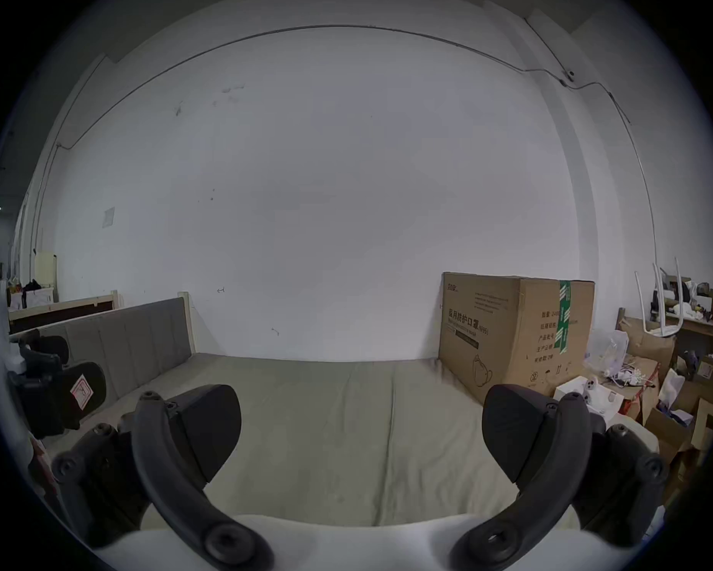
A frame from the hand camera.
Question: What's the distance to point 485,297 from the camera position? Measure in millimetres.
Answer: approx. 746 millimetres

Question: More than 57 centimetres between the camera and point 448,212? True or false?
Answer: true

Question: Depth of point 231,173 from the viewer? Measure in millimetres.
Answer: approx. 1044 millimetres

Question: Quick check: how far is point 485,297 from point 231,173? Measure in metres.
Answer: approx. 1.454 metres

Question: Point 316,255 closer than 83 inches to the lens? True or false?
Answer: true

